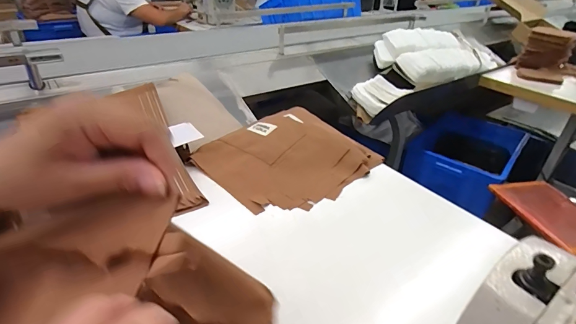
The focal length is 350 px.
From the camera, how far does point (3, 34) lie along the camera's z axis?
49.37 inches

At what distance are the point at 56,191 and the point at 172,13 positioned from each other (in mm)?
1934

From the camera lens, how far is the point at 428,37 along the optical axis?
1281 millimetres

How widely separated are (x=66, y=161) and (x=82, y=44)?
1.350 metres

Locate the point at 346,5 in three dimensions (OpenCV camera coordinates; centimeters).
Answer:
(29.8, -79.7, 177.0)

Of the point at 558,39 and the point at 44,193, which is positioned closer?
the point at 44,193

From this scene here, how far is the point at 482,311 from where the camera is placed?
0.198m

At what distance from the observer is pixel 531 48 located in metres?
1.353

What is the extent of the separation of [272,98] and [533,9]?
1.864m

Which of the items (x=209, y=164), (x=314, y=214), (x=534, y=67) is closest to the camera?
(x=314, y=214)

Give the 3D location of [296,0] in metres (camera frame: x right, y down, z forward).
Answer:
(0.040, -0.781, 1.675)

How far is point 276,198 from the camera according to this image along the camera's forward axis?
0.589 m

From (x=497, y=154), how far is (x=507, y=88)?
0.298m

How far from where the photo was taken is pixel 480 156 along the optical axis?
4.856 ft

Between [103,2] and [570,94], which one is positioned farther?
[103,2]

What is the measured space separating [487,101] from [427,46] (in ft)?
2.635

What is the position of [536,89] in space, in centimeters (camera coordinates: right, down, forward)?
(92.3, -27.0, 129.0)

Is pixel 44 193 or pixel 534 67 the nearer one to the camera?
pixel 44 193

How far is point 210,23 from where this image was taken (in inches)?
73.38

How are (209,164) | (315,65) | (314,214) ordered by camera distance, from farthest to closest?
(315,65), (209,164), (314,214)

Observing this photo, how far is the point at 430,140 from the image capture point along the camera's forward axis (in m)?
1.529

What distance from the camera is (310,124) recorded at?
2.449ft

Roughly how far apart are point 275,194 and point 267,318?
0.989 feet
